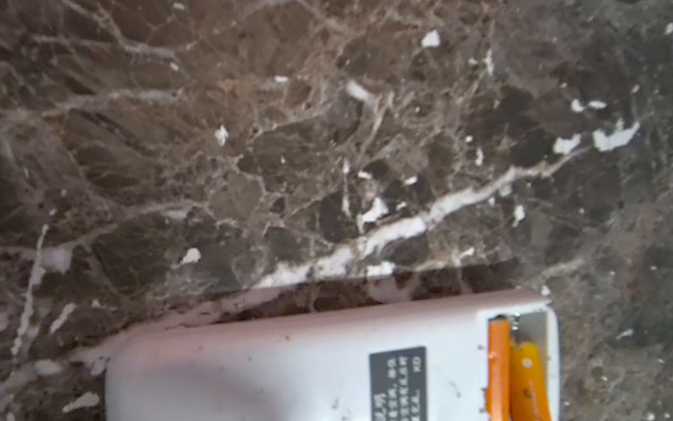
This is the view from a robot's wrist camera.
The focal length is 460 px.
Could you check which is nearer to the camera, the spot at column 19, row 113 or the spot at column 499, row 370?

The spot at column 19, row 113 sits closer.

How far does the spot at column 286, row 396 lie from the point of view of this shot? [centimetres]

That's 11.1 centimetres.

What is the depth value of the spot at column 222, row 239? [centimetres]

Roughly 12.3 centimetres.

Depth check: which is nearer the camera, the spot at column 470, row 393 or the spot at column 584, row 385?

That would be the spot at column 470, row 393.

Depth estimate for the spot at column 213, row 197, please. [centimetres]

Close to 12.2 centimetres.

